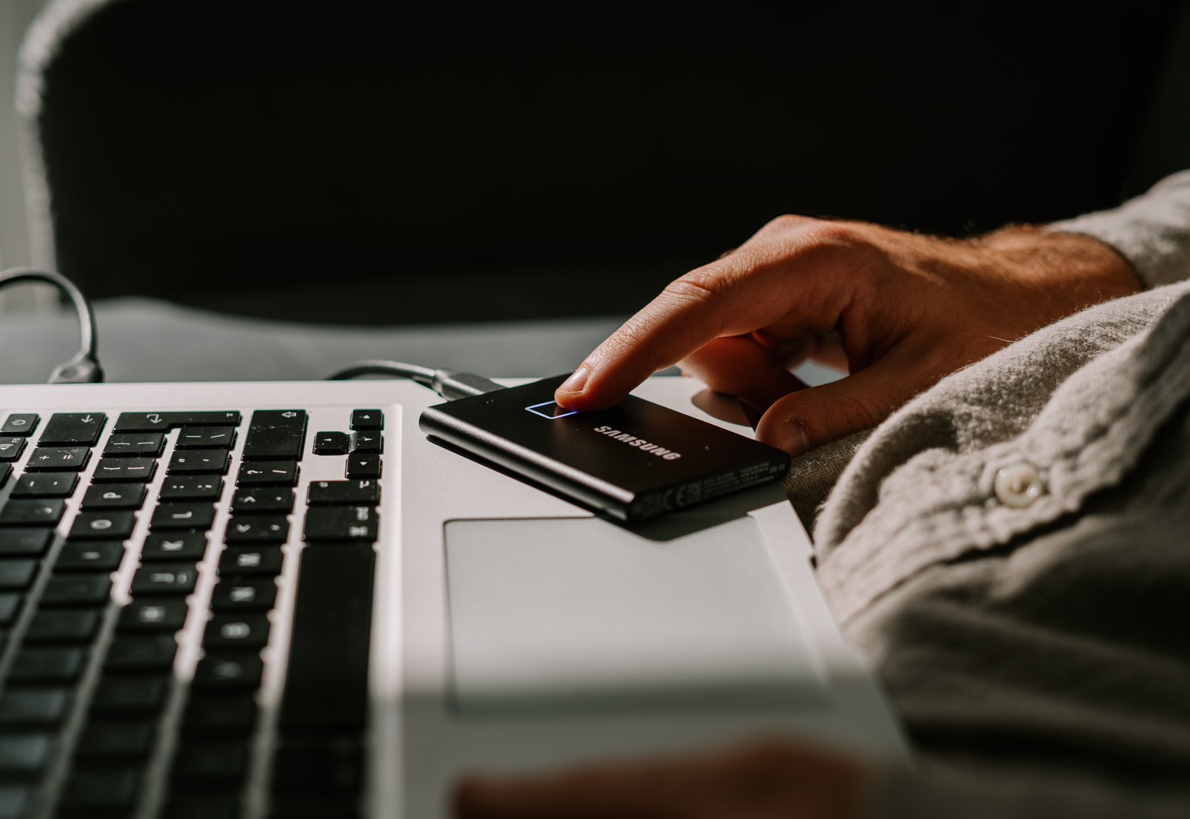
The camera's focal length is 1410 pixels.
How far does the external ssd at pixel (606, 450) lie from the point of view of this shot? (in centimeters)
34
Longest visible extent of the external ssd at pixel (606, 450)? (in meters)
0.09
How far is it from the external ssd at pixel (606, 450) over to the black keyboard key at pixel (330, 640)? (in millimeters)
91
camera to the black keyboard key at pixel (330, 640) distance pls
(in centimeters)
28
